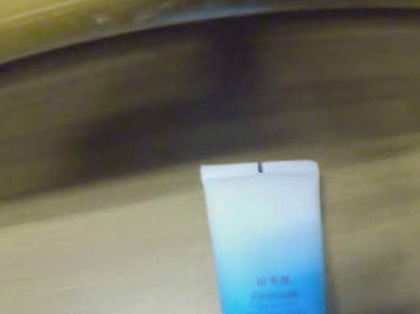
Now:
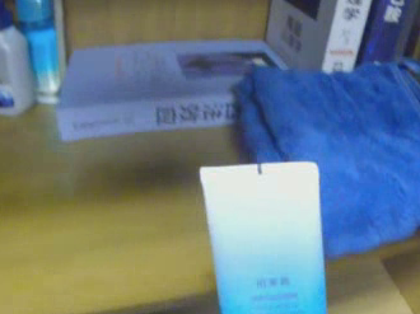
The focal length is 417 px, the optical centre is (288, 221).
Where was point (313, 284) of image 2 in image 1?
moved
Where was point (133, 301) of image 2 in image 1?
[69, 14]
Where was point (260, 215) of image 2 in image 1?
moved
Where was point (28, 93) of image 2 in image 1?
out of view
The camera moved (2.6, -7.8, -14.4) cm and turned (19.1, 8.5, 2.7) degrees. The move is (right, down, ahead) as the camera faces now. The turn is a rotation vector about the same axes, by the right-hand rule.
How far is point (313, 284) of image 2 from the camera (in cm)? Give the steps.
Same point in image 1: it moved, so can't triangulate
Estimated depth ≈ 12.7 cm
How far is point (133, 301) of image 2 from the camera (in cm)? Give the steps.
Same point in image 1: (69, 14)
Lens distortion: too large to triangulate
Estimated depth ≈ 22.2 cm
